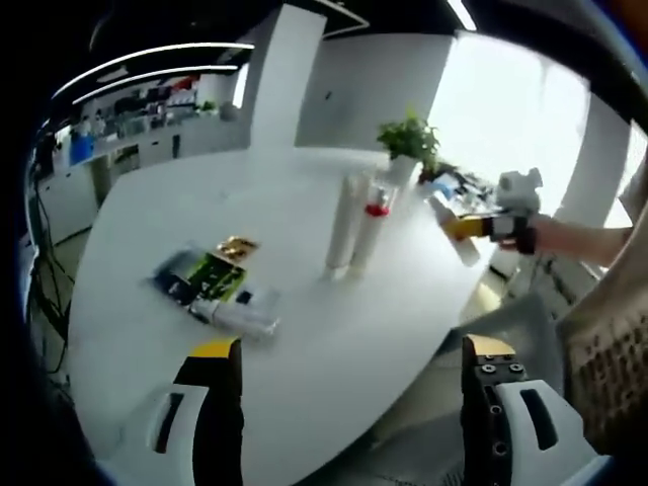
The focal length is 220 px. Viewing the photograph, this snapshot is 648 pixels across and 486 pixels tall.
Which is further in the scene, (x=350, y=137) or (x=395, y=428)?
(x=350, y=137)

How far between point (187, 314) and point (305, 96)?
3381 millimetres

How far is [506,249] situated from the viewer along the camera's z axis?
0.291 m

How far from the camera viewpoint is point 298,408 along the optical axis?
0.595ft

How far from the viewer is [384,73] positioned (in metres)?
2.037

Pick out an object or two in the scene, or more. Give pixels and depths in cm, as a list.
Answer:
- tall white tube [339, 225]: 29.2 cm
- white round table [304, 345]: 25.0 cm
- gold sachet [237, 246]: 36.7 cm
- small white container [239, 317]: 23.4 cm
- potted plant [406, 140]: 92.9 cm
- green sachet [193, 276]: 27.9 cm

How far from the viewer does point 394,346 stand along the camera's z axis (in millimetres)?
275

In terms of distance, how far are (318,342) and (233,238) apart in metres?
0.264

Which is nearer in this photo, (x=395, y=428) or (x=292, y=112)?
(x=395, y=428)

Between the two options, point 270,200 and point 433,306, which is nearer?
point 433,306

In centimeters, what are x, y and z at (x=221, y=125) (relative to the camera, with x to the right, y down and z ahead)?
(-72.5, -73.0, 95.7)

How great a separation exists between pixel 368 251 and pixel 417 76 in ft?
8.733

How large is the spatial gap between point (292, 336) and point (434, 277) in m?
0.315

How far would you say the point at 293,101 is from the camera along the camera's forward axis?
2.315 metres

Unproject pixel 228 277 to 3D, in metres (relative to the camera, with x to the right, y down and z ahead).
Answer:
(-0.182, 0.046, 0.302)

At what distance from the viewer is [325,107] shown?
273.3 cm

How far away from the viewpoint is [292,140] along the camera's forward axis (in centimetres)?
275.9

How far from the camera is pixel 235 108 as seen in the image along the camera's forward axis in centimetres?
268.9
